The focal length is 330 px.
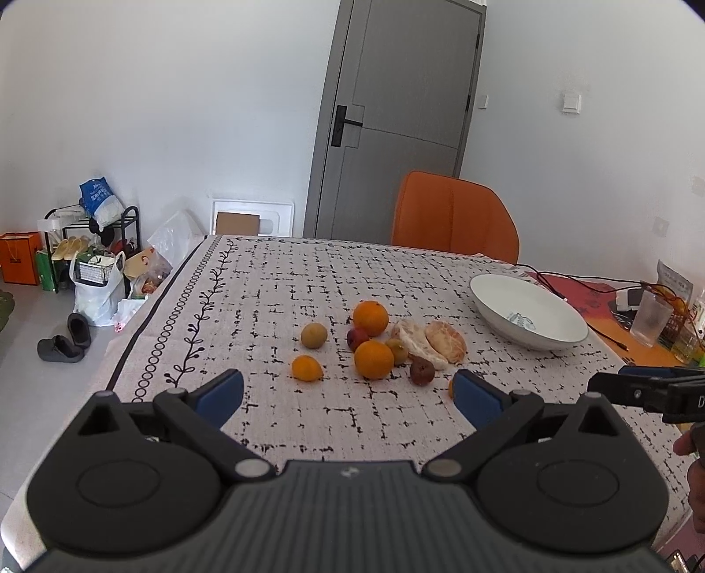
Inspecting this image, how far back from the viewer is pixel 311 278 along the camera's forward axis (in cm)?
47.3

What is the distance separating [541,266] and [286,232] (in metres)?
1.307

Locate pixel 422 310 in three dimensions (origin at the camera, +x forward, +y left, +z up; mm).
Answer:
(441, -98, -19)

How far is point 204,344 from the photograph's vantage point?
0.977 ft

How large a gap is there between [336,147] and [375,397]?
5.365 ft

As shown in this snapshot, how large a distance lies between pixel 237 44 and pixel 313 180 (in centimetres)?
90.8

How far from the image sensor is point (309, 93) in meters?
1.493

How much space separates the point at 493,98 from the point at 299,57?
3.472ft

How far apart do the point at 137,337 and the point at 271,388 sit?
15.2 centimetres

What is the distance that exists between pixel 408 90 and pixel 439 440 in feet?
6.024

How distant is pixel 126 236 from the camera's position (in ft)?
5.053

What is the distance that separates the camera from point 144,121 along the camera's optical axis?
1360 mm

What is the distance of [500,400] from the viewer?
9.5cm

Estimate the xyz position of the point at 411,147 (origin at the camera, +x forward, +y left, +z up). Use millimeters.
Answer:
(1718, -345, 840)

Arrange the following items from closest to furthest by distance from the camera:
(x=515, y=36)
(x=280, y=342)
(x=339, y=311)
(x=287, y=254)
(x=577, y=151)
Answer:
(x=280, y=342)
(x=339, y=311)
(x=287, y=254)
(x=577, y=151)
(x=515, y=36)

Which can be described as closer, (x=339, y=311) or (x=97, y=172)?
(x=339, y=311)

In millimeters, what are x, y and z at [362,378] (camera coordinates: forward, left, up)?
(301, -11, -76)

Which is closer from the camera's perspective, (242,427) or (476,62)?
(242,427)

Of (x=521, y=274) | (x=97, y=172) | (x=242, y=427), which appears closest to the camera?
(x=242, y=427)

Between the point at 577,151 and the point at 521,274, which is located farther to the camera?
the point at 577,151

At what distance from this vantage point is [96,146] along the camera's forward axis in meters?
1.330

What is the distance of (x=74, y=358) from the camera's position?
1.071m

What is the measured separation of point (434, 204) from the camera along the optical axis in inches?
36.72
